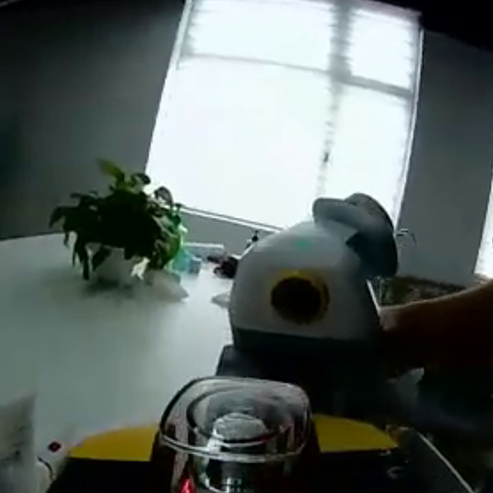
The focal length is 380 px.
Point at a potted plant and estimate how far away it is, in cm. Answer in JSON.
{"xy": [117, 229], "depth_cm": 103.5}
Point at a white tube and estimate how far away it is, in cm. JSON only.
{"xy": [4, 442], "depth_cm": 20.2}
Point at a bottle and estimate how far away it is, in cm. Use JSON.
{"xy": [234, 490], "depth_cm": 8.6}
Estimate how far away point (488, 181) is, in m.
2.018
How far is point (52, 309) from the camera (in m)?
0.820
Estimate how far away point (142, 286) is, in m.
1.146
